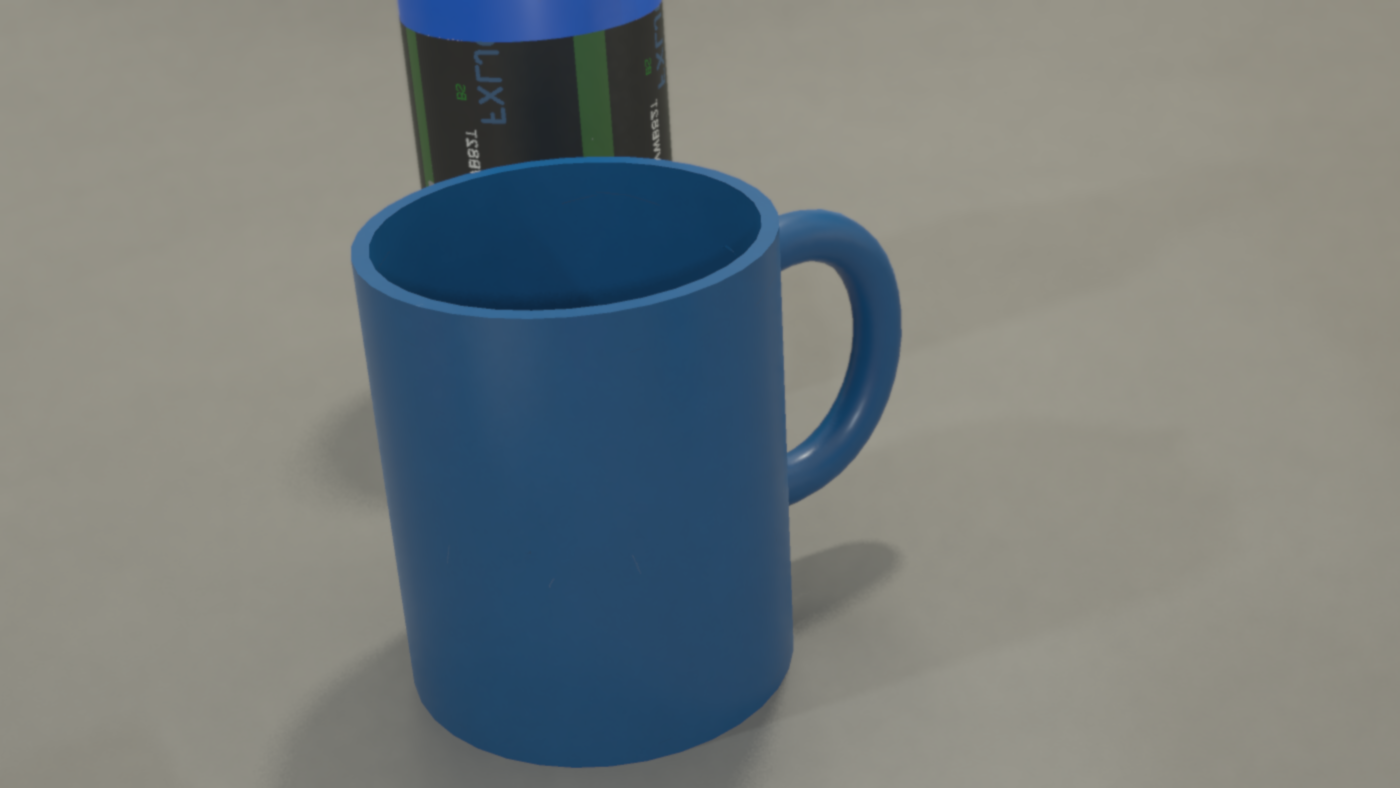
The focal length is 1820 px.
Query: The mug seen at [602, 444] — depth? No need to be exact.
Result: 288mm.
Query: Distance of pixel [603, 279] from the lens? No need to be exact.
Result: 350mm.
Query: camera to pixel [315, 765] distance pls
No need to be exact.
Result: 321mm.
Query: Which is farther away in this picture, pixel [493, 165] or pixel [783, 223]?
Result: Pixel [493, 165].
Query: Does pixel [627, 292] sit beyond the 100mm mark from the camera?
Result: Yes.
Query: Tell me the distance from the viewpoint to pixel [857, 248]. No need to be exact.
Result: 343mm.
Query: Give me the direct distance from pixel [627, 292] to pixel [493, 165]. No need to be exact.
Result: 55mm.
